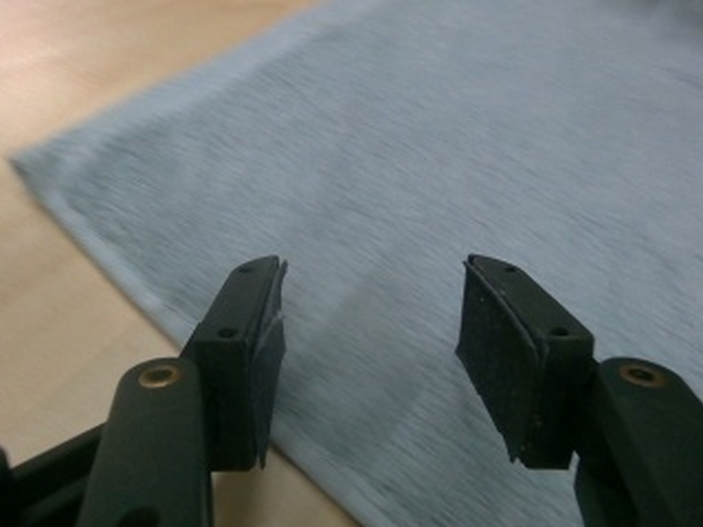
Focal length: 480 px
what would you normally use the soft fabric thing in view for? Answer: it looks like a towel or cloth, which is normally used for drying or wiping things.
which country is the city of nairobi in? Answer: nairobi is in kenya.
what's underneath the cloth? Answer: a light wood-look surface
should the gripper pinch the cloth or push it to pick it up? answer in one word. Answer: pinch
What's the depth to the surface at (523, 435)? Answer: Approx. 7.6 centimetres.
Depth to the towel at (477, 165), please. Answer: Approx. 17.9 centimetres.
The surface at (466, 170) is less than 11 centimetres from camera, true? Answer yes or no. Answer: No.
